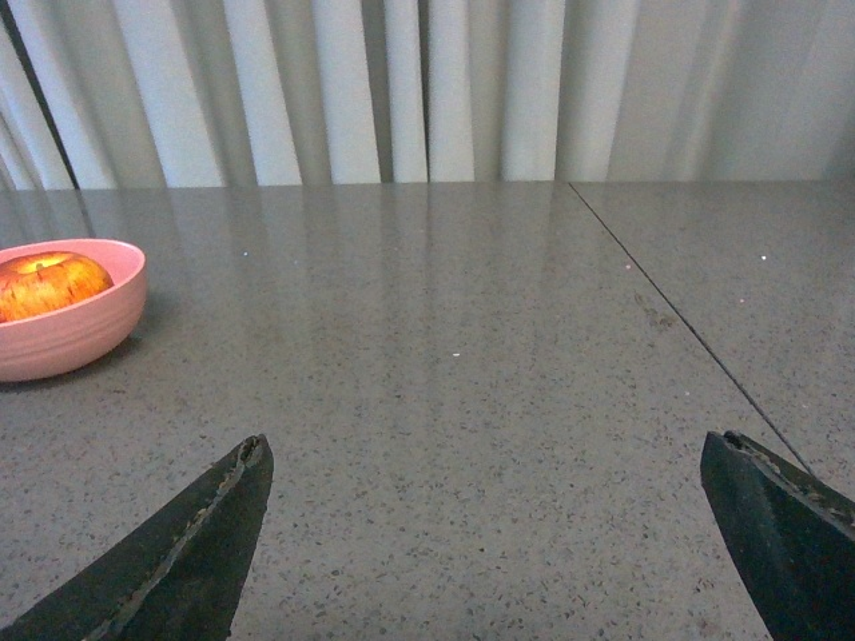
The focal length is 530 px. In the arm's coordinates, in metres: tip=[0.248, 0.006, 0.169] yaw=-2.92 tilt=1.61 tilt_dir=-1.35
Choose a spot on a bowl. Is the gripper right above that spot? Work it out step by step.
Bowl: at (67, 335)
Going straight down, the gripper lands: below the picture
Offset right in the picture ≈ -0.212 m
Offset up in the picture ≈ 0.178 m
Picture right, in the arm's axes = (cos(yaw), sin(yaw)) = (cos(-2.92), sin(-2.92)) = (-0.976, -0.220)
Picture up, in the arm's axes = (-sin(yaw), cos(yaw)) = (0.220, -0.976)
Move = offset right × picture right + offset up × picture up = -0.212 × (-0.976, -0.220) + 0.178 × (0.220, -0.976) = (0.246, -0.127) m
New position = tip + move = (0.248, 0.006) + (0.246, -0.127) = (0.494, -0.121) m
Distance to move = √(0.246² + (-0.127)²) = 0.277 m
Lined up (within 0.02 m)? 0.277 ≥ 0.02, so no
